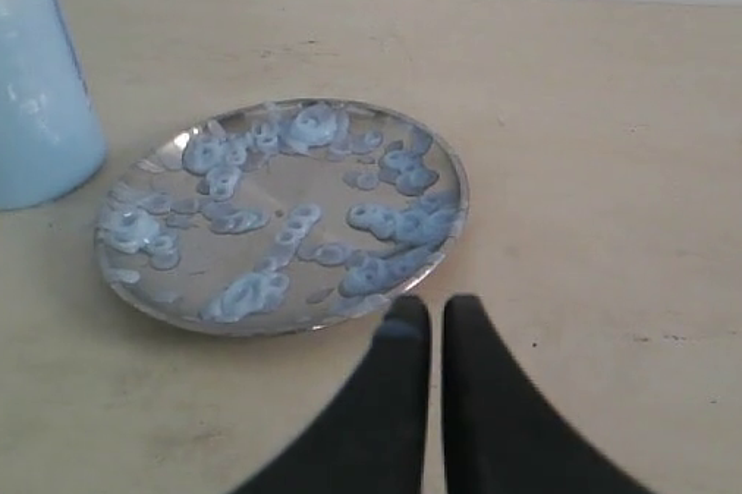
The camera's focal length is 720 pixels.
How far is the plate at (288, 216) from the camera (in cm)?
36.8
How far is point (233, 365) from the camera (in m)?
0.317
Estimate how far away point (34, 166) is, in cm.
40.1
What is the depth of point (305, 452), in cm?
7.2
